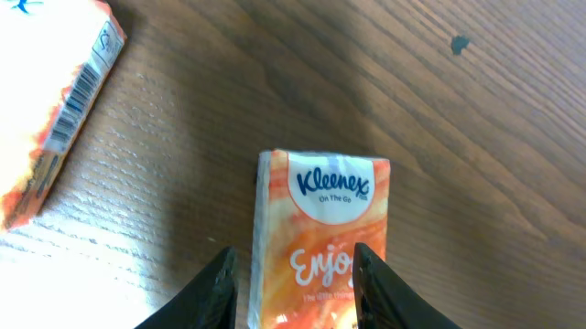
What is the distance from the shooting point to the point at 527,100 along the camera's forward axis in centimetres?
19.3

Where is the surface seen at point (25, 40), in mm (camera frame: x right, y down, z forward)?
(-72, -33, 80)

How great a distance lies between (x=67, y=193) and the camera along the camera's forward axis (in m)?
0.11

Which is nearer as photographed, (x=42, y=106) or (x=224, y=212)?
(x=42, y=106)

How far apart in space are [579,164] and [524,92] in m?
0.07

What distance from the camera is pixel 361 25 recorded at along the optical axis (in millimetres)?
152

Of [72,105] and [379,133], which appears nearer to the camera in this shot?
[72,105]

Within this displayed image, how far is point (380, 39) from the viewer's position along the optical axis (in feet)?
0.51

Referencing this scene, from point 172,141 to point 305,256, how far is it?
0.07 metres

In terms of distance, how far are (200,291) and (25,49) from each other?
8.0cm

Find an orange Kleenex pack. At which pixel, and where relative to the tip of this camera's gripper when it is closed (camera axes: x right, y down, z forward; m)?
[320,219], offset (0.011, -0.015, 0.011)

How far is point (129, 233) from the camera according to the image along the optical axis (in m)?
0.11

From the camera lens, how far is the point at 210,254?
121 mm

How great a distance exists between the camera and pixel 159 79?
0.388 feet

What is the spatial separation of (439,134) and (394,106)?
0.109 feet

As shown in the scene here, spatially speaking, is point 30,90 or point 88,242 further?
point 88,242

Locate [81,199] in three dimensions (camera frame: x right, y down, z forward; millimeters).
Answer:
(-76, 13, 108)

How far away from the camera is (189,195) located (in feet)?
0.39
